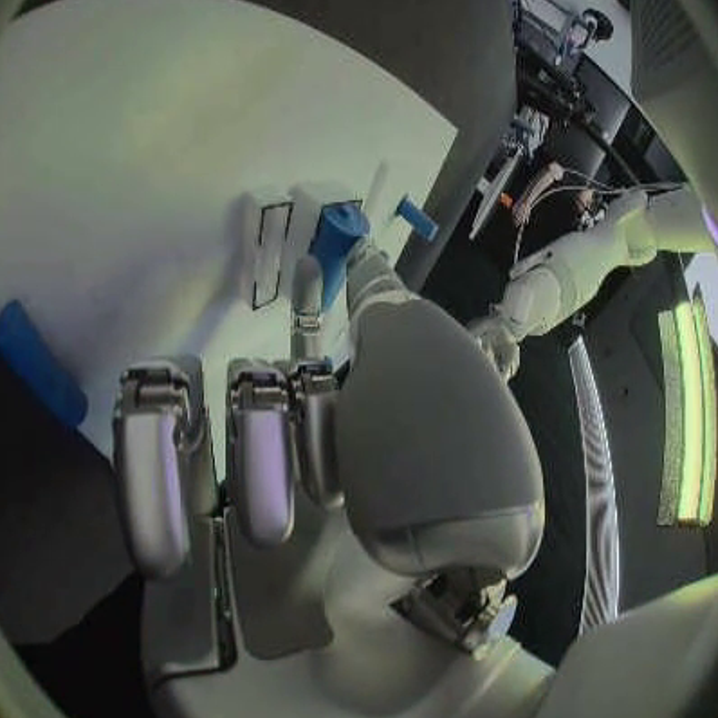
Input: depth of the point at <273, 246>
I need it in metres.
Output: It's about 0.117 metres away.
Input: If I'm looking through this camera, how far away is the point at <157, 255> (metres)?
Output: About 0.076 metres from the camera.
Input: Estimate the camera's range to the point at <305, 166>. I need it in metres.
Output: Around 0.114 metres.
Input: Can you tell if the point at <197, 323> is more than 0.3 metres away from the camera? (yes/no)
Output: No.
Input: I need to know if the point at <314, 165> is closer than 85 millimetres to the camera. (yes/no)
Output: No.
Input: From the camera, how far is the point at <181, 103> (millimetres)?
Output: It's roughly 49 millimetres from the lens.
